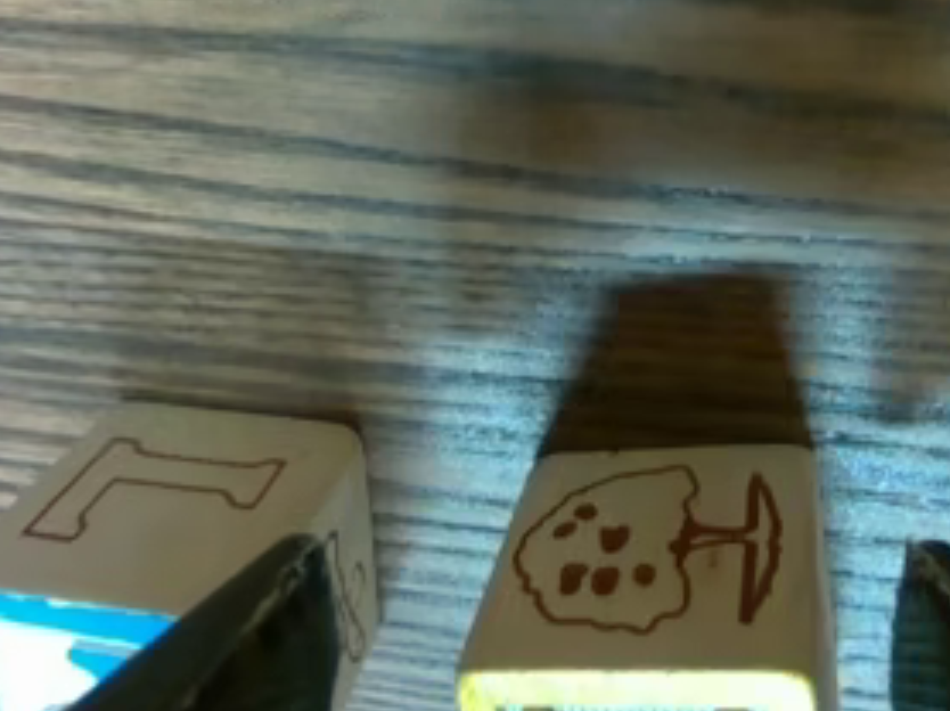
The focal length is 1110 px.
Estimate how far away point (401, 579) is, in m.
0.128
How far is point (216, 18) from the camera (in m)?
0.105
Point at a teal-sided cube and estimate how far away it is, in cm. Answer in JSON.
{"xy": [182, 487], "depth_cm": 10.9}
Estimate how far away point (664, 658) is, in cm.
8.8
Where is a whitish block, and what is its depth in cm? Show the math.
Location: (644, 664)
Edges: (476, 628), (832, 628)
Apparent span = 832 - 476 = 356 px
True span ≈ 3.0 cm
Distance from the camera = focal length * true span / apparent span = 1110 * 3.0 / 356 = 9.4 cm
